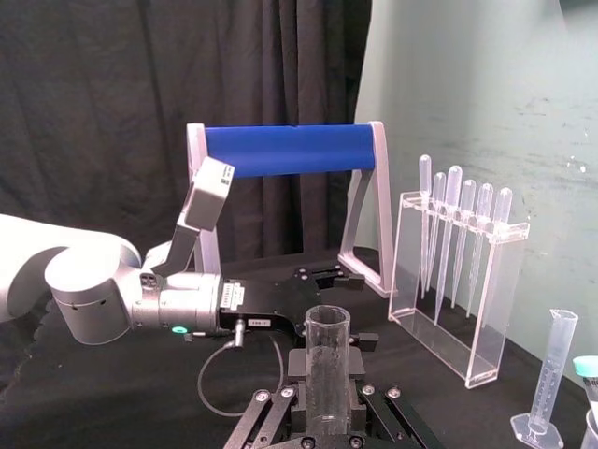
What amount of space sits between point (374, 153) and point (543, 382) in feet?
1.226

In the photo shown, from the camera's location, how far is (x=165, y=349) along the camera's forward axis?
0.475 m

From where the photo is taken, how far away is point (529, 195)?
740mm

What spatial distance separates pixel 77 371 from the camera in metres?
0.433

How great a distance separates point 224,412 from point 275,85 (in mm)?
806

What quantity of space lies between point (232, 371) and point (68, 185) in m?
0.904

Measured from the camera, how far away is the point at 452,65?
894 millimetres

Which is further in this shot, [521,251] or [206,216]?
[521,251]

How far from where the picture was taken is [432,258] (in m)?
0.487

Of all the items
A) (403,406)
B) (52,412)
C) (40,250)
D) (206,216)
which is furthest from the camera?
(52,412)

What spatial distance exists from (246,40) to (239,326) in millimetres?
897

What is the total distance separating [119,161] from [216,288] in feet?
2.915

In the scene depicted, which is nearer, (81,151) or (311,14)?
(311,14)

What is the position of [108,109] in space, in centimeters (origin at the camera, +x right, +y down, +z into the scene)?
(-54.1, -33.7, 102.0)

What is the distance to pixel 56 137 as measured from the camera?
101.2 centimetres

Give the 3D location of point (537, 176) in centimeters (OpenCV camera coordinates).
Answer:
(46.3, -10.7, 71.8)

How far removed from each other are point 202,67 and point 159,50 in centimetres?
11.9

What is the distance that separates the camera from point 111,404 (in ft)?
1.267

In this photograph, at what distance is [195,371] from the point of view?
0.435m

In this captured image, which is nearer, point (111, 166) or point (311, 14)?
point (311, 14)

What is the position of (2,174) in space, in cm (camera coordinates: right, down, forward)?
(-82.5, -15.4, 100.2)

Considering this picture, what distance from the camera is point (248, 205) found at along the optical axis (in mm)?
1088

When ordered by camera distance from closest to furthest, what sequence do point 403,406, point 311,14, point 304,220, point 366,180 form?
point 403,406, point 366,180, point 311,14, point 304,220
